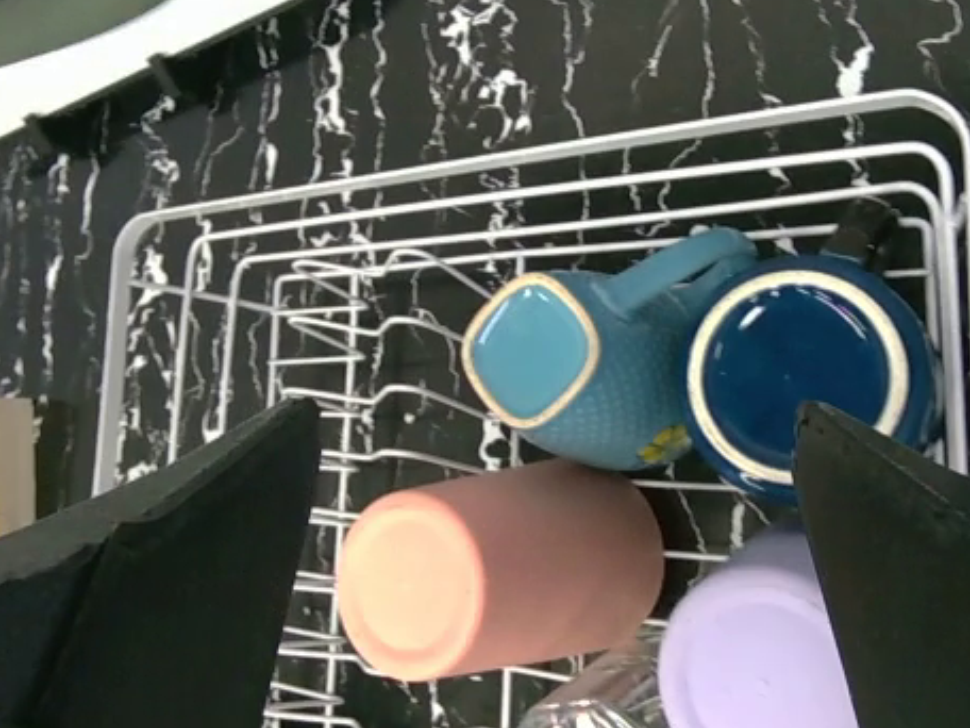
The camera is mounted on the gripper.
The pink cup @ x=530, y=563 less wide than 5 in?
Yes.

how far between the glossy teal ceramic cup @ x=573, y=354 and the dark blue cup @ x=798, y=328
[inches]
3.0 in.

